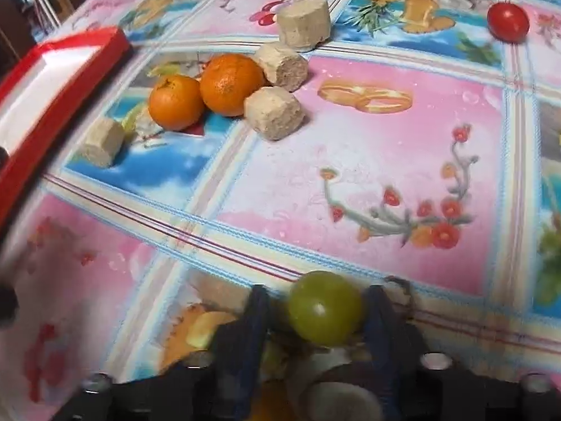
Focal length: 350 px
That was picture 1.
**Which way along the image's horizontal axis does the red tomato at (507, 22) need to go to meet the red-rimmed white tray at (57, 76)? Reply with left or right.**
left

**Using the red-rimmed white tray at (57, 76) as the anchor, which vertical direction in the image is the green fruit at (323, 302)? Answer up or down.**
down

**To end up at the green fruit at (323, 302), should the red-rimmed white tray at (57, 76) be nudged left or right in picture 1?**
right

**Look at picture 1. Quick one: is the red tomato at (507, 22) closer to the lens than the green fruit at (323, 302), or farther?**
farther

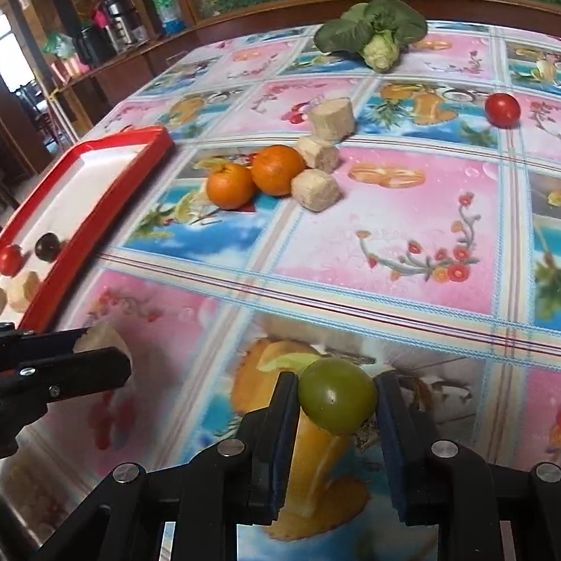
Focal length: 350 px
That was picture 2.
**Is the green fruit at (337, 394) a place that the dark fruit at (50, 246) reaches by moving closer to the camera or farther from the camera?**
closer

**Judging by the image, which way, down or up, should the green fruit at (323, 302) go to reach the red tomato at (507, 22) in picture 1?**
up

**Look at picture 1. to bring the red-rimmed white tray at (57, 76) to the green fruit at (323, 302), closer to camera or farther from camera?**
closer

